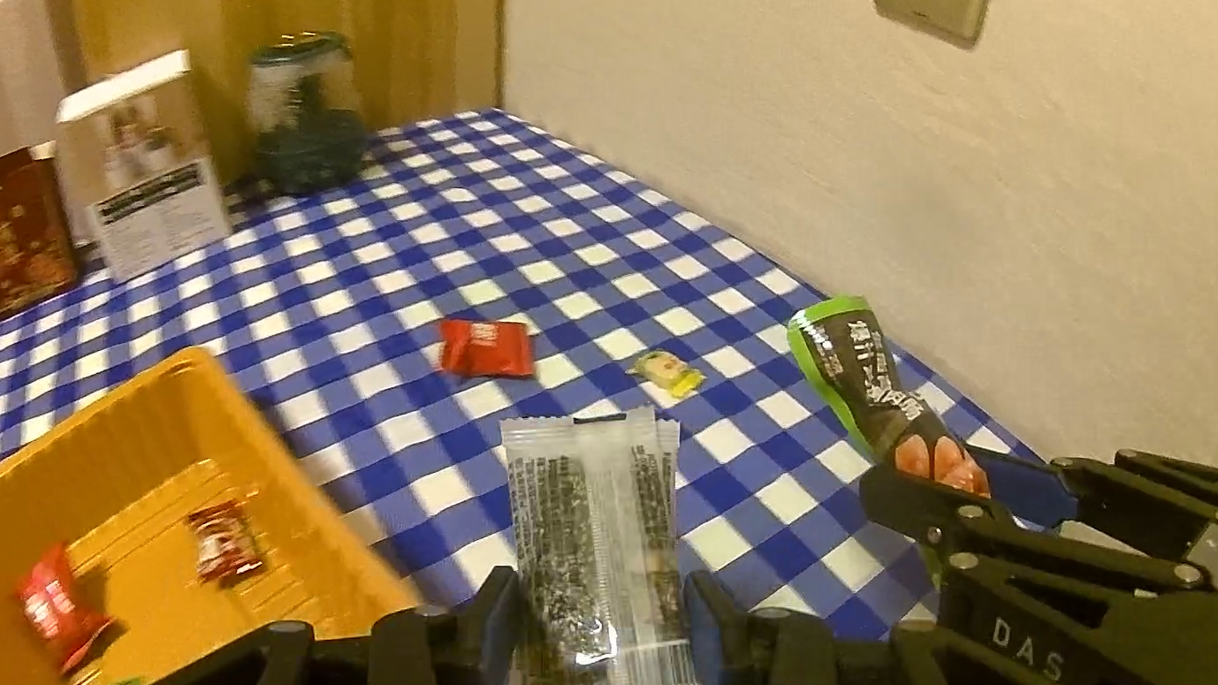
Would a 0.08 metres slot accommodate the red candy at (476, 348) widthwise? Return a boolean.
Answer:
True
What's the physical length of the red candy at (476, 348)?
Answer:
Approximately 0.059 metres.
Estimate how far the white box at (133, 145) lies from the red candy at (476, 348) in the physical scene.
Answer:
I'd say 0.398 metres.
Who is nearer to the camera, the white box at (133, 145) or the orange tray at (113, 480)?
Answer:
That's the orange tray.
